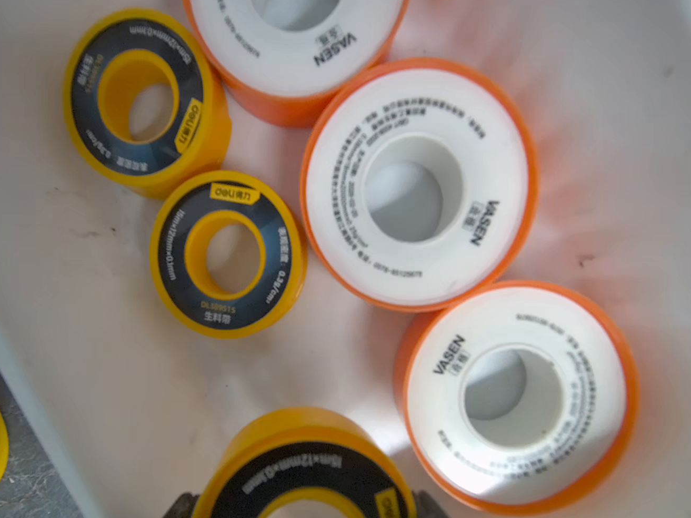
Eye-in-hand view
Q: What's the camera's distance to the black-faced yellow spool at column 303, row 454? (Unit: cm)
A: 7.9 cm.
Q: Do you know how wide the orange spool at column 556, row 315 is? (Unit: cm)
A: 7.2 cm.
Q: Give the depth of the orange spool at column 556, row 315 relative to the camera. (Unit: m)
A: 0.110 m.
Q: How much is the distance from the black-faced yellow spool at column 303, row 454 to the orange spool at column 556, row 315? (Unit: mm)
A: 89 mm.
